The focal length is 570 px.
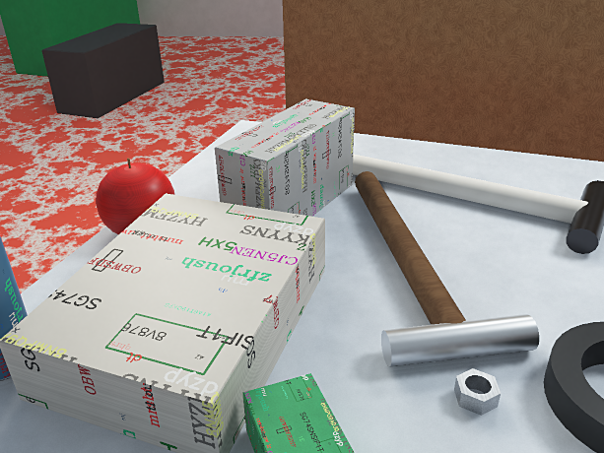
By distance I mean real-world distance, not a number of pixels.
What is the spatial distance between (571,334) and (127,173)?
0.408 m

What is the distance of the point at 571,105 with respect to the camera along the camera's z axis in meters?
0.895

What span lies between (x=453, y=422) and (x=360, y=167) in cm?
35.8

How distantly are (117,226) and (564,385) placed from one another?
0.403 m

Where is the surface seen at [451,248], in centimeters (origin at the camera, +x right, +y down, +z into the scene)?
(14.4, 2.1, 56.4)

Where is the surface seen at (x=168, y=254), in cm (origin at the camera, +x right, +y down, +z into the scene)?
(-10.8, 2.3, 45.8)

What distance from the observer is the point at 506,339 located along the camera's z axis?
0.426 metres

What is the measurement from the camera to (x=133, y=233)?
0.486 metres

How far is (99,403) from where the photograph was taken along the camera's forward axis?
0.367m

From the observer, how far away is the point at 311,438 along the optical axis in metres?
0.331

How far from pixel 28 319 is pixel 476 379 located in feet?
1.038

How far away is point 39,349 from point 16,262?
141.9 centimetres

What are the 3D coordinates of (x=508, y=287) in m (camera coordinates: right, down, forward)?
(0.179, 0.053, 0.511)

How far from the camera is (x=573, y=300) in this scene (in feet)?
1.623

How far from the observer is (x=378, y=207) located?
1.930 feet

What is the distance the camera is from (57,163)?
2202 millimetres

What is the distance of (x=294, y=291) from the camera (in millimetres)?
447
